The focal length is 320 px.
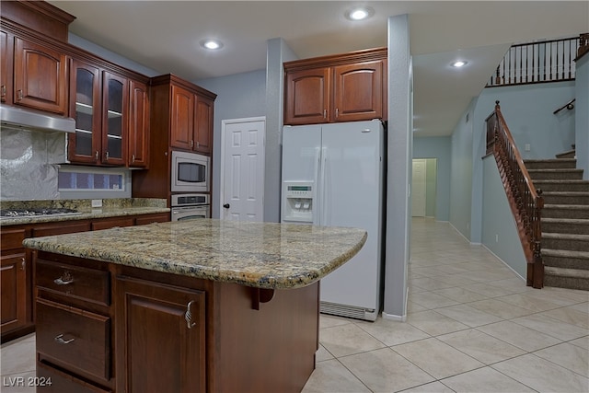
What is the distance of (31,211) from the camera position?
280cm

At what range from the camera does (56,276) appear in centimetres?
132

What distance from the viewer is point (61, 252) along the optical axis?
121 cm

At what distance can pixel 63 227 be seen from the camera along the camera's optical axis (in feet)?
8.27

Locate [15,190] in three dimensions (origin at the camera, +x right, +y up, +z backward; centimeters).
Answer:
(-246, 5, -280)

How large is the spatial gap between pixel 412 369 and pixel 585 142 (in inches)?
195

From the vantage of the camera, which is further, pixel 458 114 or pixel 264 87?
pixel 458 114

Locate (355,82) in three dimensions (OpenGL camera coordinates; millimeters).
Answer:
(569, 1060, -2953)

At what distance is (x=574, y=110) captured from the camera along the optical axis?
18.2 ft

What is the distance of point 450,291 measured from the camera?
11.7ft

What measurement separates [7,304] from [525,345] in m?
3.72

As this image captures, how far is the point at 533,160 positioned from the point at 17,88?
23.1 ft

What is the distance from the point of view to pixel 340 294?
112 inches

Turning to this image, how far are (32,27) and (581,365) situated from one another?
16.0ft

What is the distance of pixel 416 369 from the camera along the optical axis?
2016 millimetres

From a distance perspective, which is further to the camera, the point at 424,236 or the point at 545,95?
the point at 424,236

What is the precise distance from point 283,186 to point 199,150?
166 cm

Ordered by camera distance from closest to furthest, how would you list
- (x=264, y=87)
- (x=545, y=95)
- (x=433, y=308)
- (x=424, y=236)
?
1. (x=433, y=308)
2. (x=264, y=87)
3. (x=545, y=95)
4. (x=424, y=236)

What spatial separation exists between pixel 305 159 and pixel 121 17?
83.6 inches

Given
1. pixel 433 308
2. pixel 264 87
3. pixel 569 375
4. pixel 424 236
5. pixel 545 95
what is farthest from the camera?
pixel 424 236

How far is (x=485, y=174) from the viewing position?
19.7ft

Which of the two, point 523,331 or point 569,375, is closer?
point 569,375

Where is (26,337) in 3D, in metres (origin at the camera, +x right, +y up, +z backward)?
(-2.03, -1.06, -2.40)
